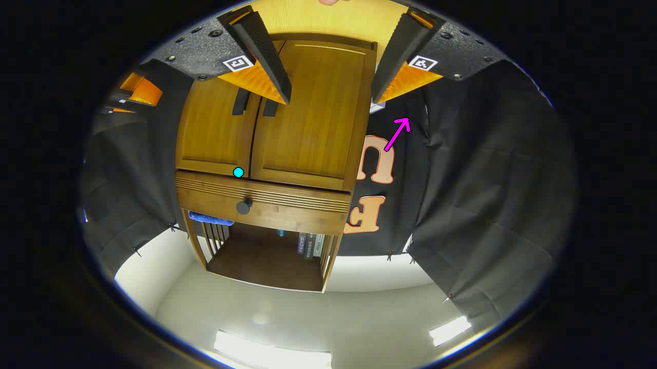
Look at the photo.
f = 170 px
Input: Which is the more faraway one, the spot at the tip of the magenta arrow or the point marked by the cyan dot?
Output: the spot at the tip of the magenta arrow
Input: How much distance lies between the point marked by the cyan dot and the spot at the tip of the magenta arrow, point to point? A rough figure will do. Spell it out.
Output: one hundred seven centimetres
